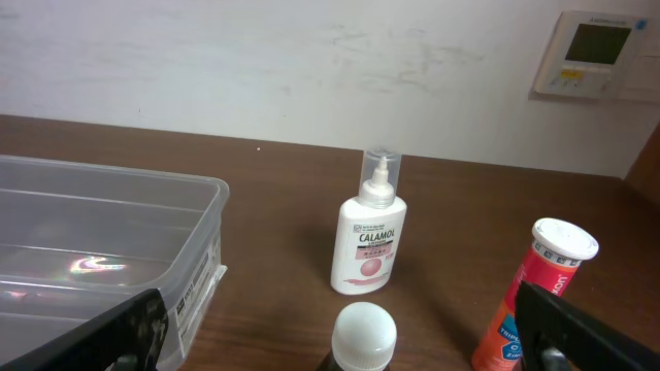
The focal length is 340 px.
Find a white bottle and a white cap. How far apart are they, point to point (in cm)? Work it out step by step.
White bottle: pixel (372, 212), depth ≈ 27.7 cm
White cap: pixel (365, 328), depth ≈ 16.0 cm
Gap in the image plane ≈ 5.0 cm
Depth gap = 27.7 - 16.0 = 11.7 cm
Total distance = √(gap in the image plane² + depth gap²) = √(5.0² + 11.7²) = 12.7 cm
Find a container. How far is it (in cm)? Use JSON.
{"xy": [110, 228], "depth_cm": 31.5}
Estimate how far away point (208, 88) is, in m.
0.581
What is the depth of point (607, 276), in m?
0.383
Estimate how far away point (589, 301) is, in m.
0.345
